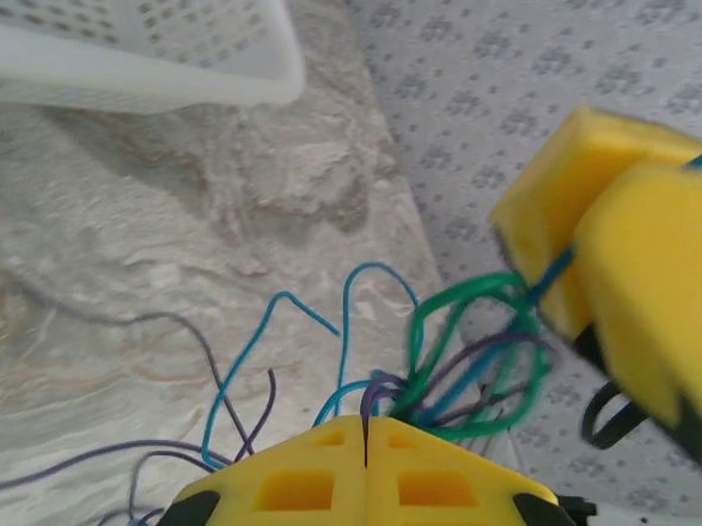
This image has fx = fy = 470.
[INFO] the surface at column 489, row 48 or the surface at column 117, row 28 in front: surface at column 117, row 28
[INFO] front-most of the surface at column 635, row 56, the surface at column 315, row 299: surface at column 315, row 299
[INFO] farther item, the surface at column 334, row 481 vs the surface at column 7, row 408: surface at column 7, row 408
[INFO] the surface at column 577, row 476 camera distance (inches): 27.7
